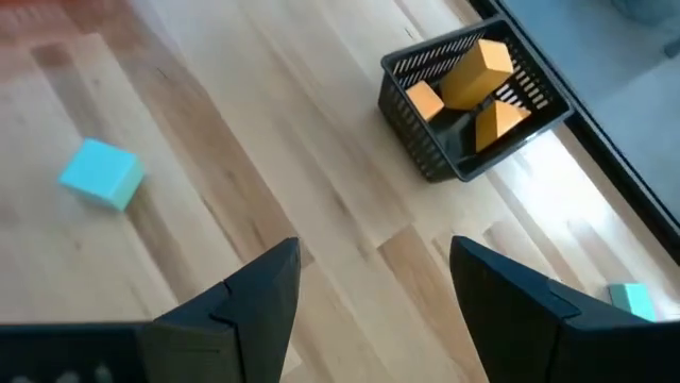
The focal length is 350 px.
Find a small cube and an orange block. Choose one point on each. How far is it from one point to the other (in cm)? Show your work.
Small cube: pixel (102, 173), depth ≈ 19.9 cm
Orange block: pixel (426, 100), depth ≈ 28.6 cm
Offset in the image plane ≈ 21.8 cm
Depth offset = 28.6 - 19.9 = 8.7 cm
Distance = sqrt(offset in the image plane^2 + depth offset^2) = sqrt(21.8^2 + 8.7^2) = 23.5 cm
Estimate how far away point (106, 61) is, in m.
0.249
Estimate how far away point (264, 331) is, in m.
0.074
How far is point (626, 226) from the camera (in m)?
0.369
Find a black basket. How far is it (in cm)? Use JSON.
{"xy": [438, 149], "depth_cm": 25.9}
